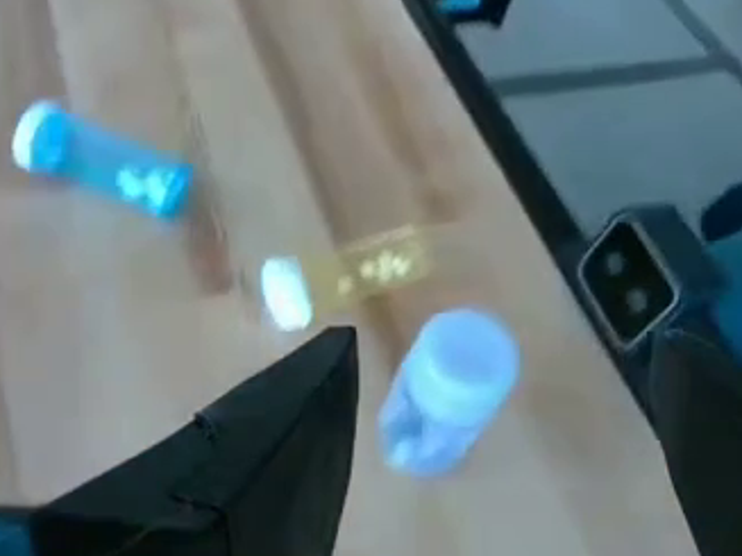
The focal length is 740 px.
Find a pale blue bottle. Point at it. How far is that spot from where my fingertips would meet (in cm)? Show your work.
Where the fingertips would meet: at (520, 366), depth ~ 11.0 cm
Pale blue bottle: at (71, 150), depth ~ 27.9 cm
Forward = object depth - fingertip depth = 27.9 - 11.0 = 16.9 cm
Right of the fingertips ~ -15.5 cm
Down from the fingertips ~ -5.2 cm
Distance = sqrt(forward**2 + right**2 + down**2) = sqrt(16.9**2 + (-15.5)**2 + (-5.2)**2) = 23.5 cm
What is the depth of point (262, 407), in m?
0.08
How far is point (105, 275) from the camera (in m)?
0.27
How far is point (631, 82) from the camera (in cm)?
178.6
